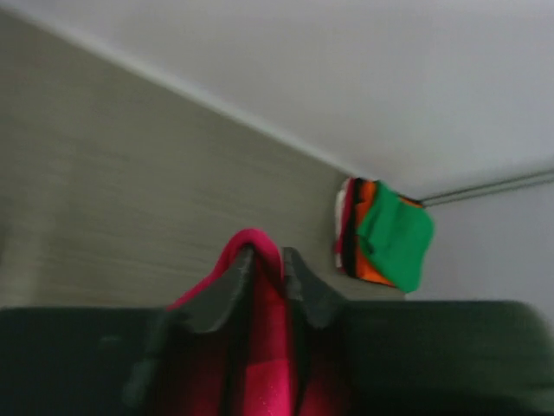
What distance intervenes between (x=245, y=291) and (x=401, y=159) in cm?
78.0

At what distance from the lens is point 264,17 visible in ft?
1.563

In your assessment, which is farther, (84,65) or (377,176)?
(377,176)

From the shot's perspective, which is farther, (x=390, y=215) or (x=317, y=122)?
(x=390, y=215)

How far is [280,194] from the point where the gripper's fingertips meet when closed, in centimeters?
61.4

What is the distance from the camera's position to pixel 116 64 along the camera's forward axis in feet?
1.930

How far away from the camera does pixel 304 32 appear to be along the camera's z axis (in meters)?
0.494

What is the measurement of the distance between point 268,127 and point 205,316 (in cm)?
69.5

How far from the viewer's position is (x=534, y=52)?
48.6 cm

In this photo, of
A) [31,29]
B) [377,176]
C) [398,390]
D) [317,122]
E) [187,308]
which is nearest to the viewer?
[398,390]

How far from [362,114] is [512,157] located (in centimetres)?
36.9

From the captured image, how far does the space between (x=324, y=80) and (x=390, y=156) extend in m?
0.301

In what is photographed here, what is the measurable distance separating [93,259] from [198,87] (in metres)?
0.353

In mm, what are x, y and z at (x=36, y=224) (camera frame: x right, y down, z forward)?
(-339, 20, 473)

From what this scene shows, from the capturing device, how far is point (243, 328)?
99 millimetres

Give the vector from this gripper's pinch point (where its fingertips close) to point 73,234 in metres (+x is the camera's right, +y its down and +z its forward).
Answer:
(-0.299, 0.018, 0.349)

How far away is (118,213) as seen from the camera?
0.543m

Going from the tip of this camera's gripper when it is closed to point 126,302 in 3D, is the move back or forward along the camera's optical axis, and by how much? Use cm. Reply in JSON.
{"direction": "forward", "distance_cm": 37.4}

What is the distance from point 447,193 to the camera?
37.25 inches

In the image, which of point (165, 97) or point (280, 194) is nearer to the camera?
point (165, 97)

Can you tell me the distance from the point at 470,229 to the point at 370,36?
0.613 m

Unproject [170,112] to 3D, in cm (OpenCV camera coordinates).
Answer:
(-20.3, -18.4, 63.8)

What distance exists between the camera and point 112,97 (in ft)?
1.899

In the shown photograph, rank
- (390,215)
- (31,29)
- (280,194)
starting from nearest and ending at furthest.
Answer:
(31,29) → (280,194) → (390,215)

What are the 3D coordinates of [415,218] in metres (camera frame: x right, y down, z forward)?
(0.352, 0.023, 0.864)

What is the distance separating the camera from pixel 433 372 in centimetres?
3.0

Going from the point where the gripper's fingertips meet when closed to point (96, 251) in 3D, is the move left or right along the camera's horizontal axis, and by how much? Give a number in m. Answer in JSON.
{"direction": "left", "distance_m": 0.271}
